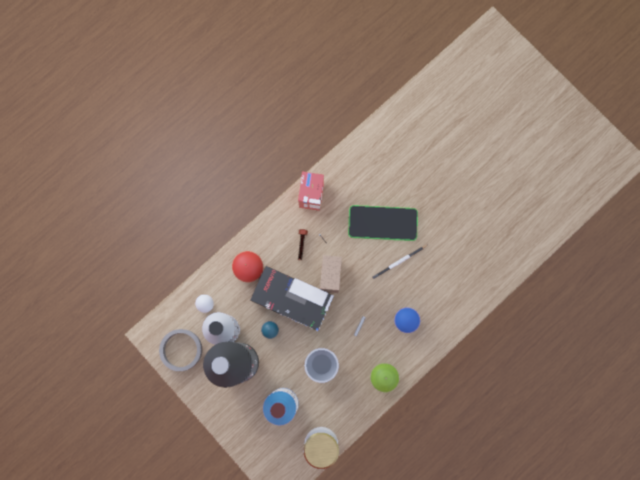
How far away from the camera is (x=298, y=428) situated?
63.29 inches

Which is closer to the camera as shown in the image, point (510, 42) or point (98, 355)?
point (510, 42)

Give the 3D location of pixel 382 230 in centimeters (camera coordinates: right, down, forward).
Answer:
(14.3, -2.2, 166.5)

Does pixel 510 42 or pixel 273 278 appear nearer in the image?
pixel 273 278

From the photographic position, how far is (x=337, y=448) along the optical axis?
1.495 m

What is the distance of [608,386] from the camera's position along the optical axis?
2311mm

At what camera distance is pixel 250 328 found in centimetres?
164.1

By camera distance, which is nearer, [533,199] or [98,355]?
[533,199]

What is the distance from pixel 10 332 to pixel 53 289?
19.2 centimetres

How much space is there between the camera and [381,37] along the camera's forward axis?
8.173 ft

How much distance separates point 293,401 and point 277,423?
0.178 feet

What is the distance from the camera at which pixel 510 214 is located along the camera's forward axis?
1677mm

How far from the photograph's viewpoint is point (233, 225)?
2.396 m

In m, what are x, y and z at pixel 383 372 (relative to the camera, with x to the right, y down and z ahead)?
(0.137, 0.287, 1.569)

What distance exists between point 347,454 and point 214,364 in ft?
3.600

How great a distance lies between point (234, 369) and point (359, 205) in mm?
516

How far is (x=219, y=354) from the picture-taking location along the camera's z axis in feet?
4.461
